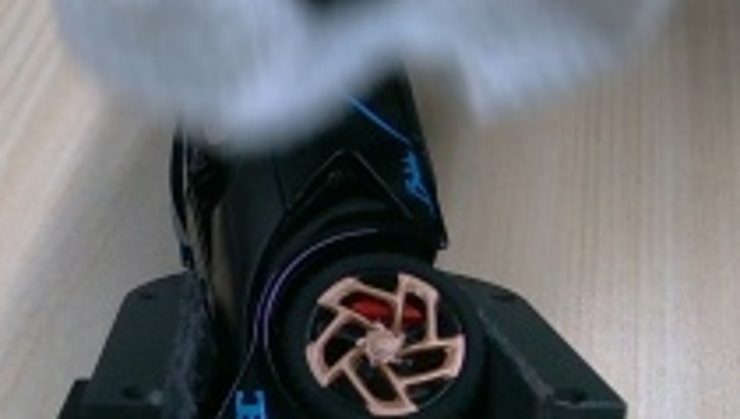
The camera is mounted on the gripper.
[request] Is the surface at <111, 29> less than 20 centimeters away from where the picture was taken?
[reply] yes
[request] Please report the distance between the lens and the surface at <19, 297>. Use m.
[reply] approx. 0.153 meters
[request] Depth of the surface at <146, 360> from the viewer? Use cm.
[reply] approx. 7.5 centimeters
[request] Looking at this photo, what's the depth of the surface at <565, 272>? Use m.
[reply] approx. 0.168 meters
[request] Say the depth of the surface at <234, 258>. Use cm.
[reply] approx. 8.5 centimeters
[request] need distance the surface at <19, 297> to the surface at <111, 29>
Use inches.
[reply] approx. 3.6 inches
